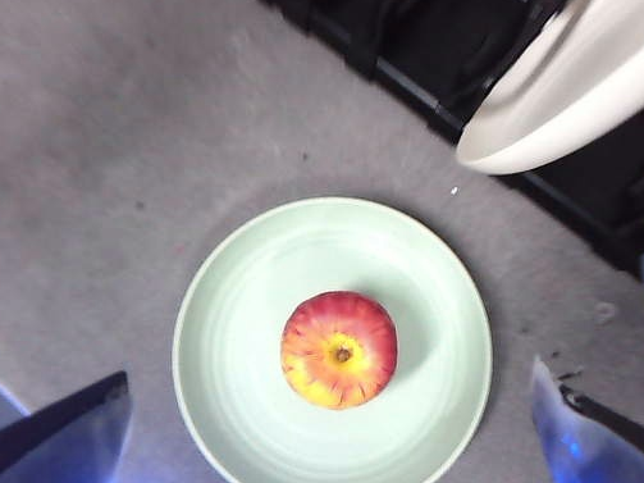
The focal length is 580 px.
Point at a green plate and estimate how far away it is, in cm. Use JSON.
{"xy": [240, 396], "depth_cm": 37.9}
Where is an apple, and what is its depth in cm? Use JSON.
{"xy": [339, 349], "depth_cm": 32.6}
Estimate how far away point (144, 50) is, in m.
0.43
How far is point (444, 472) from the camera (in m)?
0.37
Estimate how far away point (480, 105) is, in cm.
38.8
